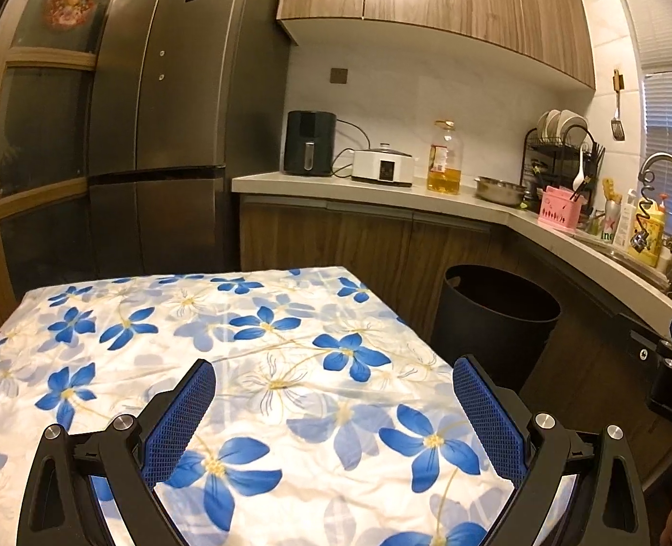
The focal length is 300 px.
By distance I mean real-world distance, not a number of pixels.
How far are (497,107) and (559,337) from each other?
1287mm

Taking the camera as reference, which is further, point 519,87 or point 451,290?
point 519,87

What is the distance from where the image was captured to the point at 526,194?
4.088 ft

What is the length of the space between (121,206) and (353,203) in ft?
2.983

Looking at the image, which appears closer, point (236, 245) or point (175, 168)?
point (175, 168)

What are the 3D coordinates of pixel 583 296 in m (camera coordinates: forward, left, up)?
(0.487, -0.560, -0.049)

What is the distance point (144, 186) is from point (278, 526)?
109.8 cm

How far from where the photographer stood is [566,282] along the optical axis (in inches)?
22.19

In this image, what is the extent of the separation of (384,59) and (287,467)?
1.650 meters

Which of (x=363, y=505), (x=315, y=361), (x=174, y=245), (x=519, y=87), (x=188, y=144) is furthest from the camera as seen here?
(x=519, y=87)

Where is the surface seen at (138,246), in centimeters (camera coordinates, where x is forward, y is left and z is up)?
(97.0, 78.0, 11.1)

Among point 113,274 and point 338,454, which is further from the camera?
point 113,274

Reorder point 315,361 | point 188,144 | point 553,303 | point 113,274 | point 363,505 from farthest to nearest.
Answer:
point 113,274 > point 188,144 > point 553,303 > point 315,361 > point 363,505

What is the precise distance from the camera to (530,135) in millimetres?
1226

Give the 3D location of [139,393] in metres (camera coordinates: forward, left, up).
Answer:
(0.246, 0.213, -0.129)

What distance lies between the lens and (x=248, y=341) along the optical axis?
14.38 inches

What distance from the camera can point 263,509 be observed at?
17.1 cm

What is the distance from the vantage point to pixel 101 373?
0.820 feet

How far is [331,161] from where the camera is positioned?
4.216 feet

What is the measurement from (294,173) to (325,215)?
380mm

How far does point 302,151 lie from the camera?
1.179 metres

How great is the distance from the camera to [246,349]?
34.9 centimetres

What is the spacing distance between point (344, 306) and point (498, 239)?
74.0 cm
